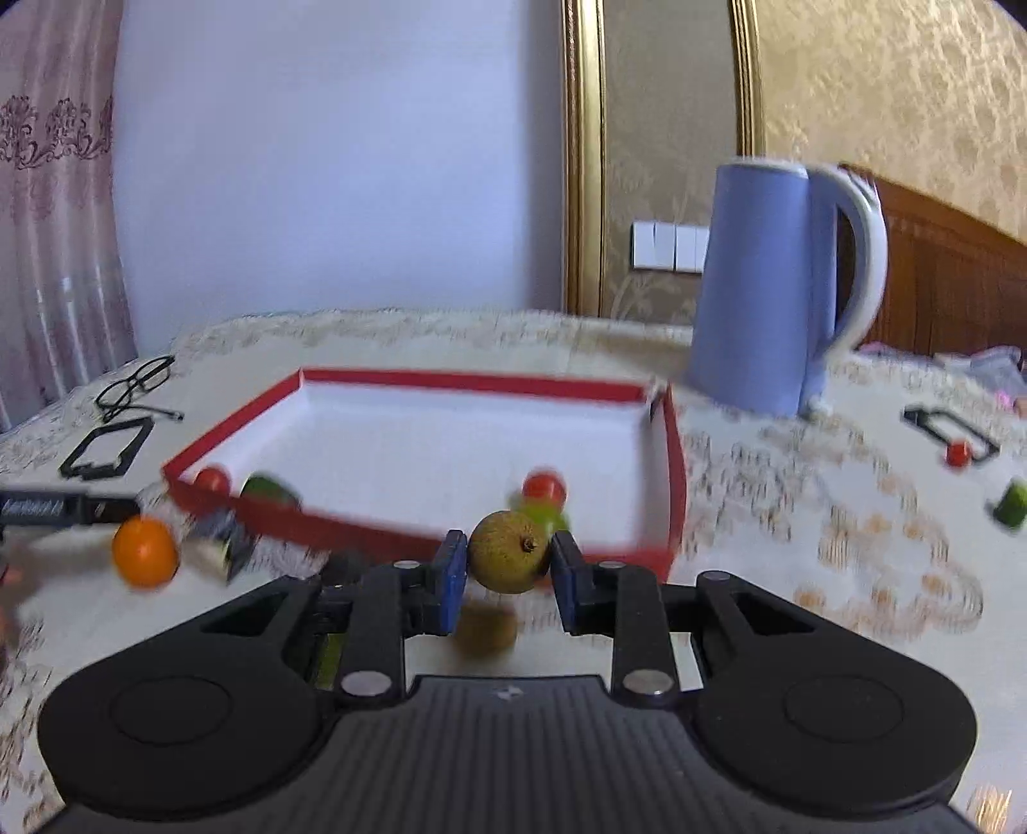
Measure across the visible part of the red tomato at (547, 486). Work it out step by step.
True size ≈ 2.4 cm
Edges: (525, 479), (566, 492)
Size in the image = √((566 − 525)² + (492 − 479)²) = 43 px
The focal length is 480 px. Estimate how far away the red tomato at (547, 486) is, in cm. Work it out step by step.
Depth = focal length × true size ÷ size in the image = 480 × 2.4 ÷ 43 = 26.8 cm
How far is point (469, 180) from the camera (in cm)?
90.7
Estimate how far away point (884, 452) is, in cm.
32.6
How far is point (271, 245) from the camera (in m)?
0.97
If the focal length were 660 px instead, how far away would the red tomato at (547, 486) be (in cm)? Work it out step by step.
Depth = focal length × true size ÷ size in the image = 660 × 2.4 ÷ 43 = 36.8 cm
